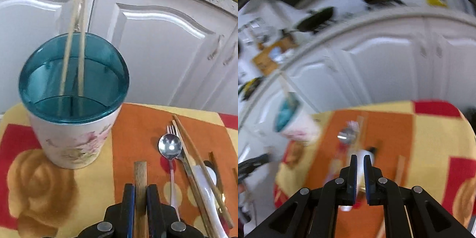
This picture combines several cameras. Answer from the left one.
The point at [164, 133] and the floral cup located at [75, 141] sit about 0.19 meters from each other.
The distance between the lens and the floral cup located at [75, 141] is 0.19 meters.
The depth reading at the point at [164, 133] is 0.34 meters.
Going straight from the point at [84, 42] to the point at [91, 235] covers 0.21 meters.
